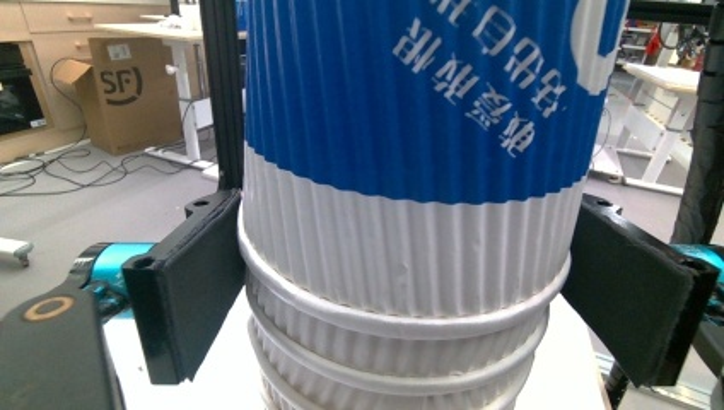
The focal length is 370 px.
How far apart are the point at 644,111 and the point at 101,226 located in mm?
3417

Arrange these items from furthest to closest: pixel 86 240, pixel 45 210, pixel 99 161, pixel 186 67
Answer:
pixel 99 161
pixel 186 67
pixel 45 210
pixel 86 240

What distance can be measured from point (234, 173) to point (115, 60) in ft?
4.297

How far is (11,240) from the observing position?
134.8 cm

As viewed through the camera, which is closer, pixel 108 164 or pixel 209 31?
pixel 209 31

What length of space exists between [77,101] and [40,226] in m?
1.041

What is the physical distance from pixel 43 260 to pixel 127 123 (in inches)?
43.55

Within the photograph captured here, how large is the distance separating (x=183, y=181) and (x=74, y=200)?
0.487 m

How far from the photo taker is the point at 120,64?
207.3 centimetres

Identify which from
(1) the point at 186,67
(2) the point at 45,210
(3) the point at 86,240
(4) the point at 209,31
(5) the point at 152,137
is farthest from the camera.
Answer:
(5) the point at 152,137

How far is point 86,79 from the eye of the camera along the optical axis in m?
2.063

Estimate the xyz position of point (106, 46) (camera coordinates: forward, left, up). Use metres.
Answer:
(1.993, 1.386, 0.857)

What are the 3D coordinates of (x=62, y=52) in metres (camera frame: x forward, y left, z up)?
(2.107, 1.719, 0.876)

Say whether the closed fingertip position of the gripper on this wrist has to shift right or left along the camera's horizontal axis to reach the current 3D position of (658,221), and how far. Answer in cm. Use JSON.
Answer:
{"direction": "right", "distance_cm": 165.1}

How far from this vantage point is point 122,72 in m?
2.094

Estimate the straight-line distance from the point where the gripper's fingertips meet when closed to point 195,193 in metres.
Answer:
1.982

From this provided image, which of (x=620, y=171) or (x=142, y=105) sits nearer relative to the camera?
(x=142, y=105)

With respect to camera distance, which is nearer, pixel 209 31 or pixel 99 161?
pixel 209 31

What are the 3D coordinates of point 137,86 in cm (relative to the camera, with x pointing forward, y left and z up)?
(218.1, 133.2, 70.3)

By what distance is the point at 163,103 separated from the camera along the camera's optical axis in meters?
2.335

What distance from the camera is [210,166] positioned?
6.930 feet

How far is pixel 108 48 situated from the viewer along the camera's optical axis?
200.0 cm

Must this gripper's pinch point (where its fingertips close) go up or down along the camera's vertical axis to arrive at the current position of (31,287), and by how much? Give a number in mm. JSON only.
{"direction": "down", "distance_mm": 277}

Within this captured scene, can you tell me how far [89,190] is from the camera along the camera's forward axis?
185.1 centimetres

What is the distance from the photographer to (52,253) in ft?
4.663

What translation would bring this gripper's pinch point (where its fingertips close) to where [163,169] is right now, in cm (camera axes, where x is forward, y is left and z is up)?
(199.7, 114.9, 20.7)

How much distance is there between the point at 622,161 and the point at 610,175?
42.1 cm
